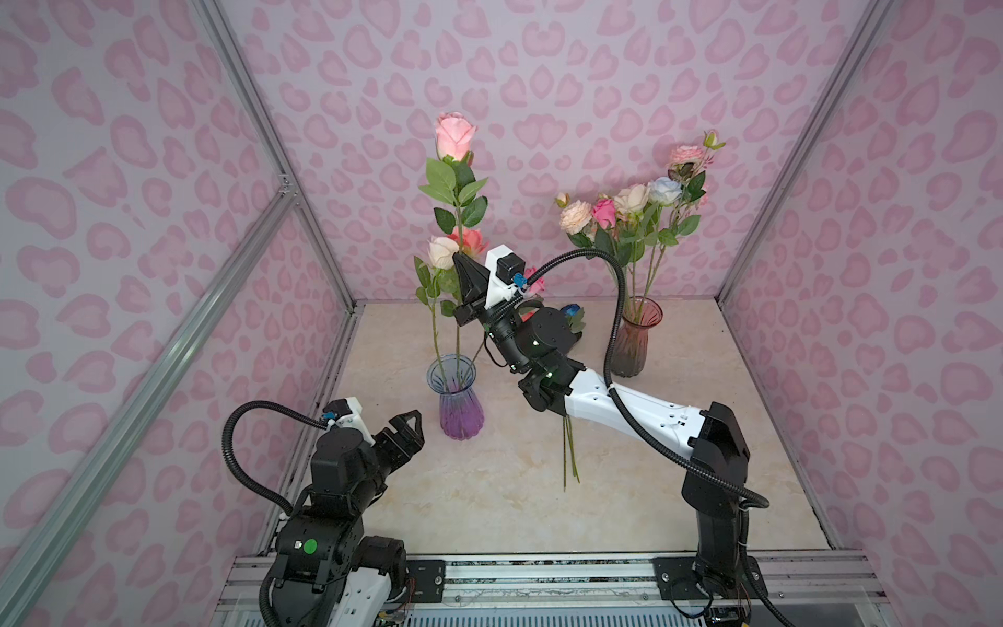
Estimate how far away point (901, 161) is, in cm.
69.7
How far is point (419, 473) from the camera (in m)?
0.892
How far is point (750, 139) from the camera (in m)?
0.895
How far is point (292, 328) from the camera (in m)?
0.990
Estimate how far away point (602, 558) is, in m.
0.777
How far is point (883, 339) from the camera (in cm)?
73.8
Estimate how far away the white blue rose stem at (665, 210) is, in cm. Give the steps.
True size ≈ 13.4 cm
Endpoints: (649, 183), (681, 236)
Size in the image = √((681 − 649)² + (236 − 183)²) = 62 px
Focal length ≈ 390 px
Distance = focal length × true size ÷ size in the image = 390 × 13.4 ÷ 62 = 84.3 cm
